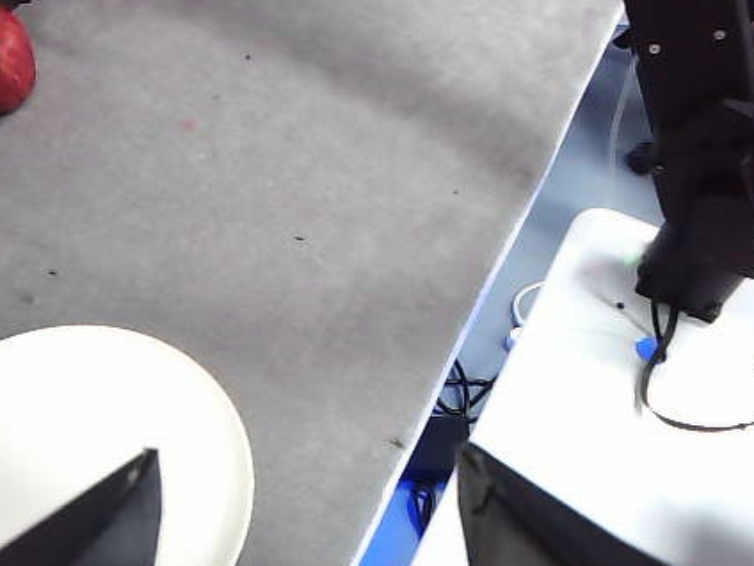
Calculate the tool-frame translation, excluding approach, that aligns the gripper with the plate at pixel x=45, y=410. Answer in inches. The gripper should go 6.1 in left and 5.8 in down.
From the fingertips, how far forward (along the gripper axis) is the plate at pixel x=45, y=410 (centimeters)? 30.5 cm in the pointing direction.
